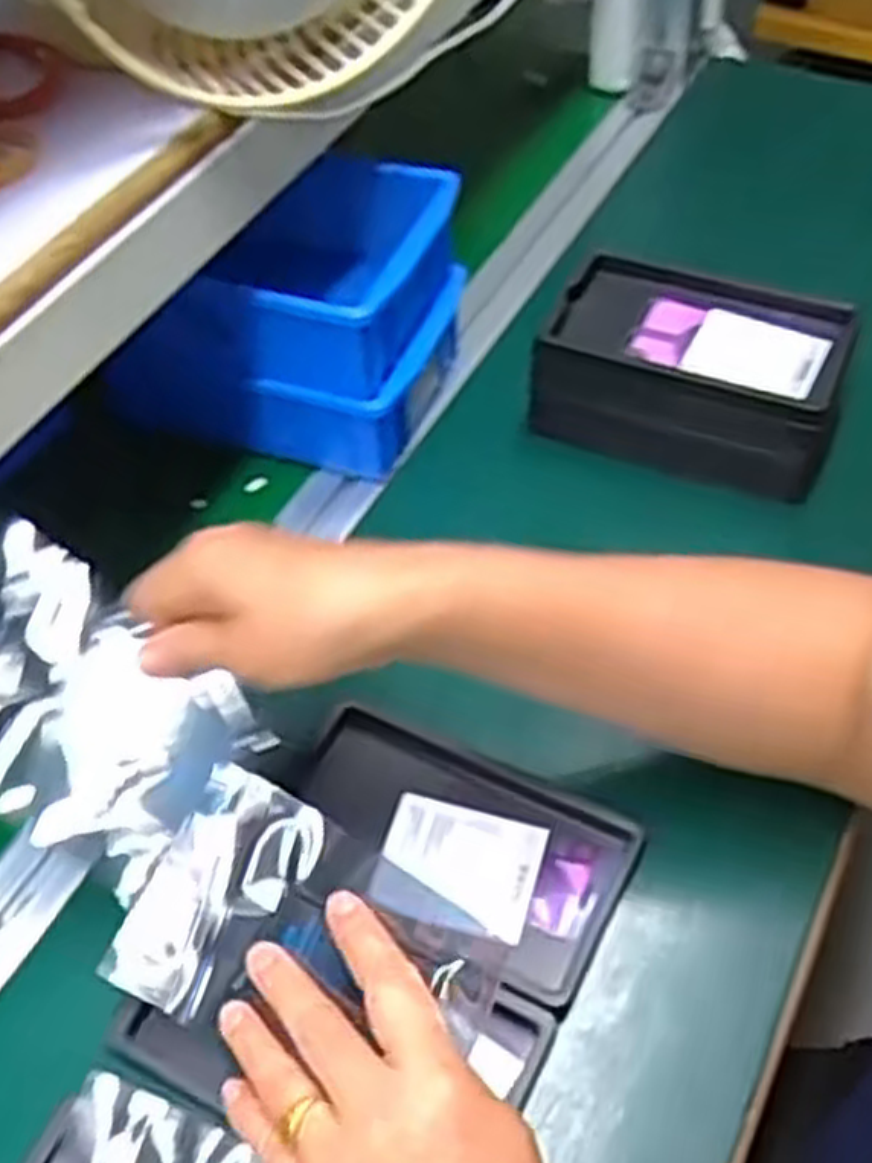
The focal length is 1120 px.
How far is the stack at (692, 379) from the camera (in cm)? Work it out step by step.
Endpoints: (534, 341), (839, 410)
Actual size: about 17.9 cm
Size in the image = sqrt((839 - 534)^2 + (410 - 341)^2) = 313 px
Depth = focal length * actual size / size in the image = 1120 * 17.9 / 313 = 64.1 cm
